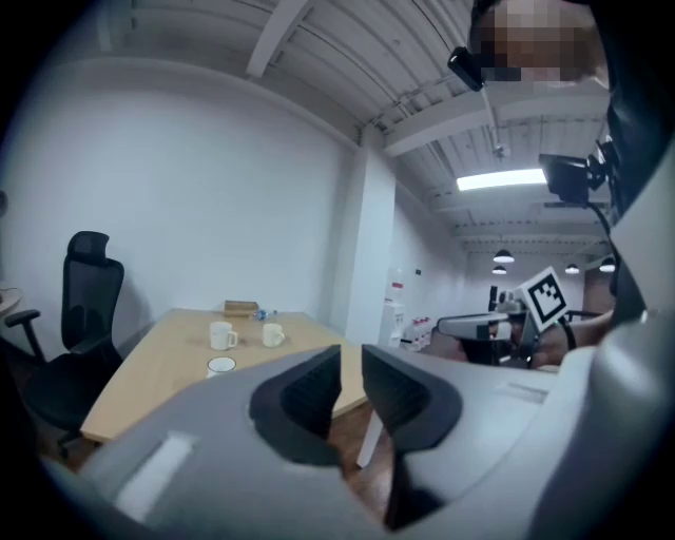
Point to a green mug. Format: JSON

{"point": null}

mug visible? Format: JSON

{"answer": true}

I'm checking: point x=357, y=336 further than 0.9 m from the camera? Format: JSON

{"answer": true}

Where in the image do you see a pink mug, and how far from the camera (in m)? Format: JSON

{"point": null, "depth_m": null}

